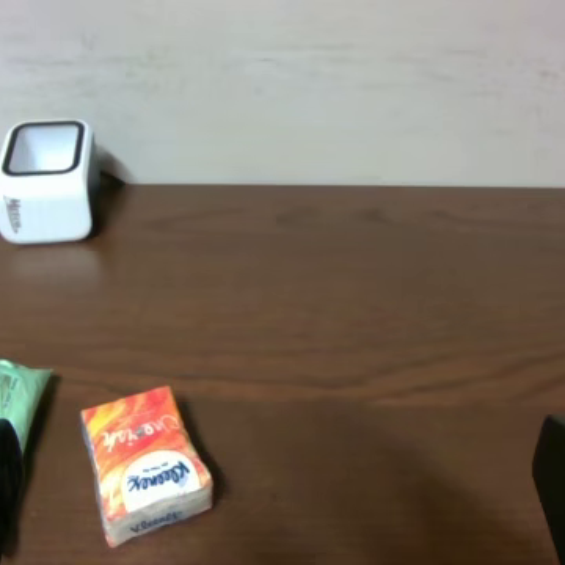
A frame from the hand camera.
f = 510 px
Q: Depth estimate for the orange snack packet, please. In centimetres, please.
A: 24.2 centimeters
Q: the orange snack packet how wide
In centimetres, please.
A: 4.7 centimeters
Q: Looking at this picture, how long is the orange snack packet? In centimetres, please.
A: 6.9 centimeters
